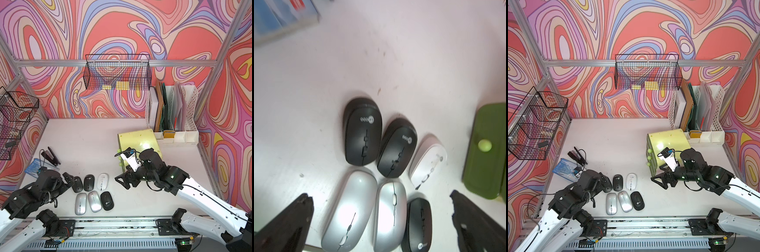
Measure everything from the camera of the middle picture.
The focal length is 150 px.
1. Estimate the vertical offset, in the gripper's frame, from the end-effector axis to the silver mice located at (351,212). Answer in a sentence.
To bring the jaws onto the silver mice located at (351,212) vertically in the wrist view, the gripper should travel 124 mm down.
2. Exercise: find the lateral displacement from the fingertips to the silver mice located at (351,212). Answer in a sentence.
To be in line with the silver mice located at (351,212), the fingertips should slide 42 mm to the left.
